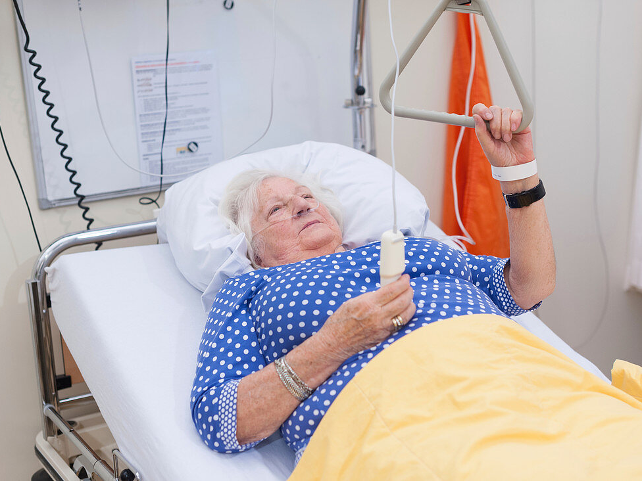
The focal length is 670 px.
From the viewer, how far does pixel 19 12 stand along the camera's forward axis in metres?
1.73

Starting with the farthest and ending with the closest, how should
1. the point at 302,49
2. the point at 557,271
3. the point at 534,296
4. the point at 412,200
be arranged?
the point at 557,271, the point at 302,49, the point at 412,200, the point at 534,296

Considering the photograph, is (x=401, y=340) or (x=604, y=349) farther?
(x=604, y=349)

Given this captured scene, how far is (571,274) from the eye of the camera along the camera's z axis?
2539 millimetres

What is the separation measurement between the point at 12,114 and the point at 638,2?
6.59 ft

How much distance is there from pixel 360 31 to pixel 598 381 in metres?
1.27

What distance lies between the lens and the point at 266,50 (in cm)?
210

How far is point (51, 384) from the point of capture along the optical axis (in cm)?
179

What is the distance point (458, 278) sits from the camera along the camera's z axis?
4.66ft

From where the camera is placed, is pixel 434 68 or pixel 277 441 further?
pixel 434 68

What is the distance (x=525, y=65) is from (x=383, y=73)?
532mm

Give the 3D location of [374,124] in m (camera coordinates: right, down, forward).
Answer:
(0.18, -0.38, 2.20)

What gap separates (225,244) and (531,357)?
730 millimetres

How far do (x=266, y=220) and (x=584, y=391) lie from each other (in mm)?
779

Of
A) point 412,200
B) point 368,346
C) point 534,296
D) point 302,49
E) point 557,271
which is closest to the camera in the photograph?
point 368,346

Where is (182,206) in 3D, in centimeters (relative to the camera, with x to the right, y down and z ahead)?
(-36, -9, 174)

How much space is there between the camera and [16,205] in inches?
73.3

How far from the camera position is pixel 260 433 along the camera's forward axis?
3.85ft

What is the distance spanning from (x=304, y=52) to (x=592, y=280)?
4.56 feet

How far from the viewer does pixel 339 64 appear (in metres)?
2.23

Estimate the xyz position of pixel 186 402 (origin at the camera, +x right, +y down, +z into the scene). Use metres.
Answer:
(-0.27, 0.32, 1.33)

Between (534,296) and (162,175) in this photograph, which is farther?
(162,175)

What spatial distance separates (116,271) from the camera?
5.59 feet
